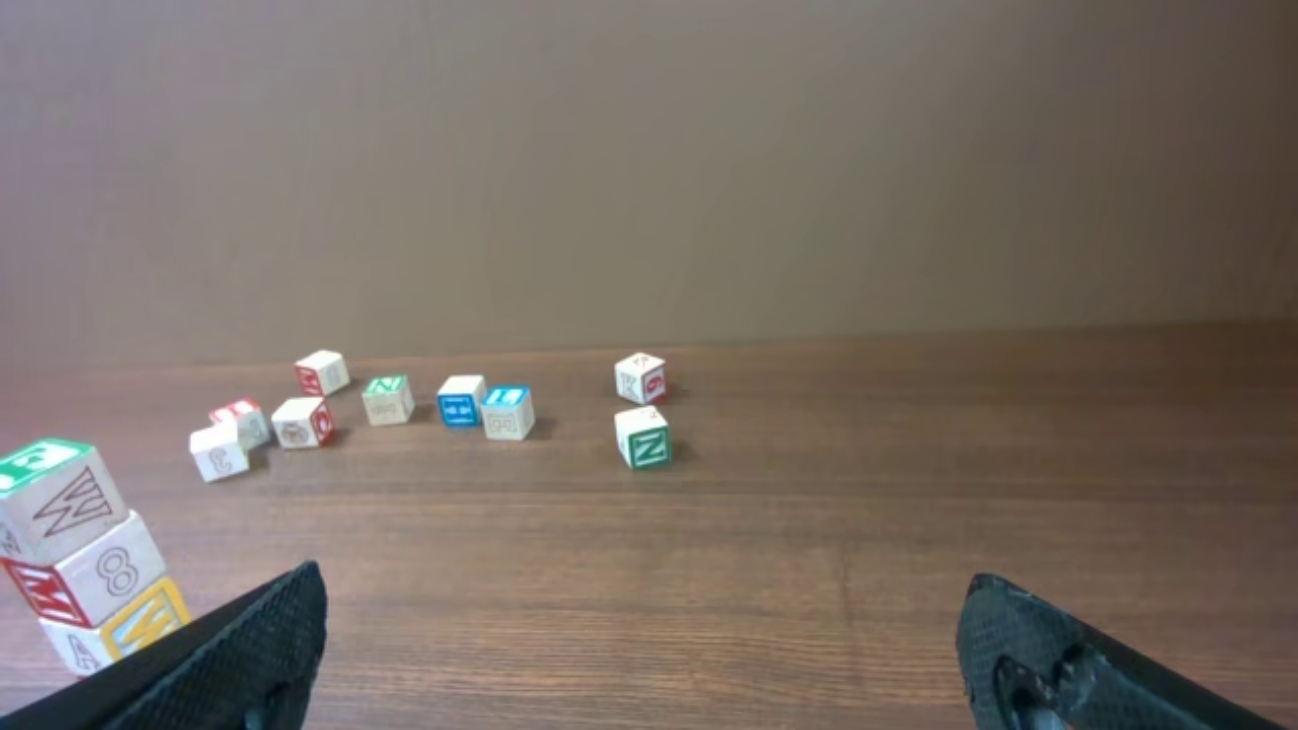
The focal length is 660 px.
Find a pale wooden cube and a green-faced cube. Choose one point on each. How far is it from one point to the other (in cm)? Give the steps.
Pale wooden cube: pixel (61, 499), depth ≈ 22.0 cm
Green-faced cube: pixel (641, 426), depth ≈ 44.9 cm
Difference across the image ≈ 19.6 cm
Depth difference = 44.9 - 22.0 = 22.9 cm
Total distance = √(difference across the image² + depth difference²) = √(19.6² + 22.9²) = 30.1 cm
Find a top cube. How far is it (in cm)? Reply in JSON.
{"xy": [641, 372], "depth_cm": 52.6}
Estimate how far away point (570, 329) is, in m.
0.651
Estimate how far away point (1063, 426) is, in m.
0.460
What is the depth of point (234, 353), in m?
0.692
